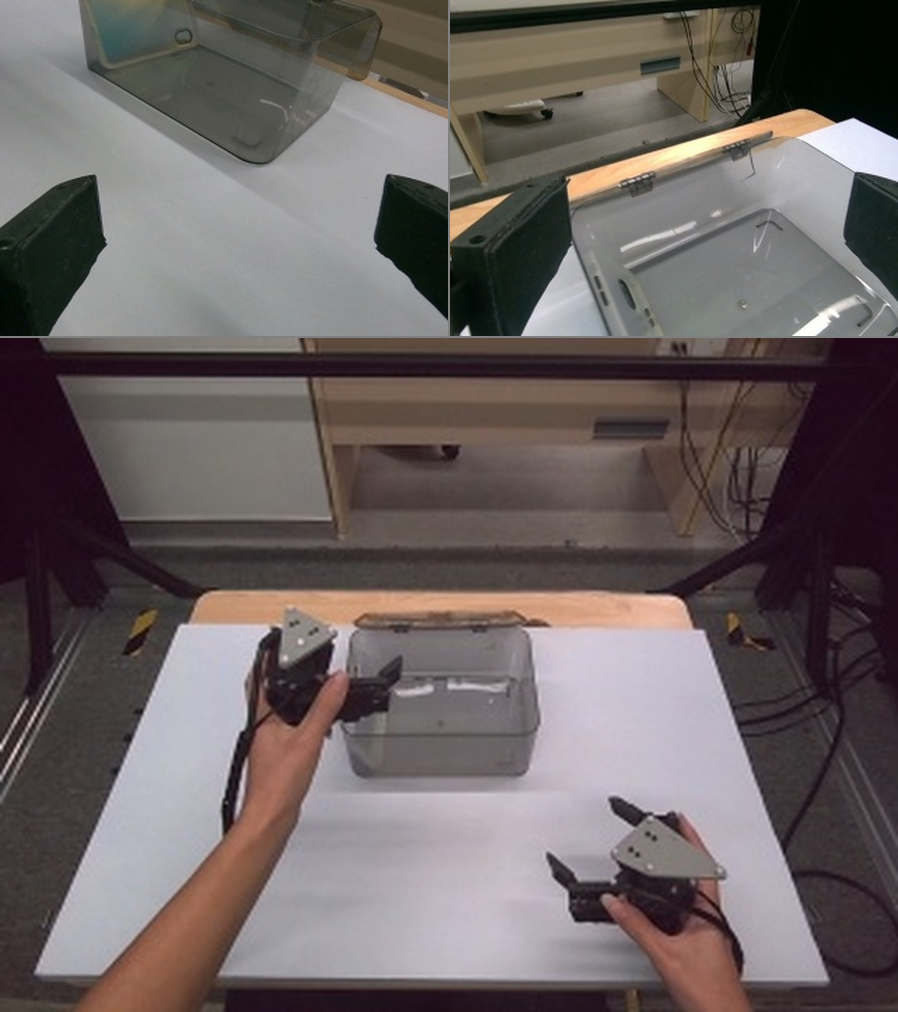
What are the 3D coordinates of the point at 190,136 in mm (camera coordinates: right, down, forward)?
(-28, -26, 254)

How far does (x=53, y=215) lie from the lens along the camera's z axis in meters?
0.066

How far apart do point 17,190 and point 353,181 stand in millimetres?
239

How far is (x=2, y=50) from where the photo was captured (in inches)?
12.12

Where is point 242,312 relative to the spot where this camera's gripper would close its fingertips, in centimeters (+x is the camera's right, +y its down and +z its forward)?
(0.5, 6.6, 3.9)

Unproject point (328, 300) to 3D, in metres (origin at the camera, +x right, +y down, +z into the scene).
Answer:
(0.056, 0.071, 0.165)

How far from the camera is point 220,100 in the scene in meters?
0.224

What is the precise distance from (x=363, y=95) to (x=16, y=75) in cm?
37.9

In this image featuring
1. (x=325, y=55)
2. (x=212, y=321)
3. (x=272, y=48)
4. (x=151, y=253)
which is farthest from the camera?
(x=325, y=55)

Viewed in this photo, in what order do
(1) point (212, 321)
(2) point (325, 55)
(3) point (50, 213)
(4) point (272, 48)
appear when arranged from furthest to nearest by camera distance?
(2) point (325, 55), (4) point (272, 48), (1) point (212, 321), (3) point (50, 213)

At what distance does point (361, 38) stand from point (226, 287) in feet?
0.801

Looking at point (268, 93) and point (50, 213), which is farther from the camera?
point (268, 93)

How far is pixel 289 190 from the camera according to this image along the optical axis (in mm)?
224

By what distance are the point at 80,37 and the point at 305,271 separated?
1.210ft

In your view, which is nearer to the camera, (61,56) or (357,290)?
(357,290)

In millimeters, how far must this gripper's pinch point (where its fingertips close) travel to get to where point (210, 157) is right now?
126

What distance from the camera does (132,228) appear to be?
17.6 centimetres

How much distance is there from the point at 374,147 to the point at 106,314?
26.3cm

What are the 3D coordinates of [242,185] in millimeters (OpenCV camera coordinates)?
(13, 13, 220)

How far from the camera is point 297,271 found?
175 mm

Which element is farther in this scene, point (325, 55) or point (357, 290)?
point (325, 55)

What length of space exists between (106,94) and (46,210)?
0.775 ft

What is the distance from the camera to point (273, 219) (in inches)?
7.92

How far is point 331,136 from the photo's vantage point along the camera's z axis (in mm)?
293

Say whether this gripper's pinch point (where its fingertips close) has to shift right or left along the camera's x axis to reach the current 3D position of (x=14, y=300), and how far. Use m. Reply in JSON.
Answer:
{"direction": "left", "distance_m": 0.045}

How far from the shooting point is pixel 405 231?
0.273 ft

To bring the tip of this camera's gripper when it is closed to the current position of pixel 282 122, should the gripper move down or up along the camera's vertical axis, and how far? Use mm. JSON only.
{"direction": "up", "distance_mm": 39}
